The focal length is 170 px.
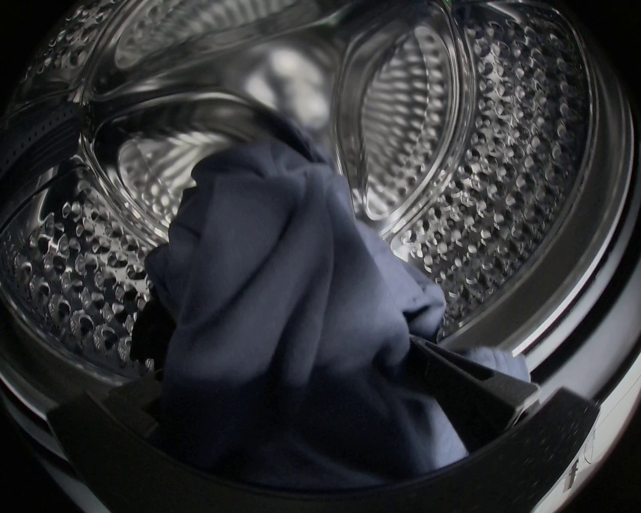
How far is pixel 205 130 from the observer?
12.3cm

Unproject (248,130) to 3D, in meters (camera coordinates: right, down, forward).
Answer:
(-0.067, -0.117, 0.132)

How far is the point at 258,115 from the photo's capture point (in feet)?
0.398

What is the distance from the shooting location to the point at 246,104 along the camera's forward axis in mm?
114

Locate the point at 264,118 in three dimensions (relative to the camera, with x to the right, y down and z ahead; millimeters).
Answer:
(-48, -121, 124)

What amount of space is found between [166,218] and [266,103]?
192mm

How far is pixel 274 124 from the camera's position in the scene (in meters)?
0.127

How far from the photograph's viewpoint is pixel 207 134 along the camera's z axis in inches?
4.97

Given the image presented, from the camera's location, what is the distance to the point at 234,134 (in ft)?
0.437

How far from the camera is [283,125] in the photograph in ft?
0.412

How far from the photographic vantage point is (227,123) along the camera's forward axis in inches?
4.84

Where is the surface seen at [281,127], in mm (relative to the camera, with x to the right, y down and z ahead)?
(-33, -112, 128)

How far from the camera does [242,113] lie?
0.390 feet
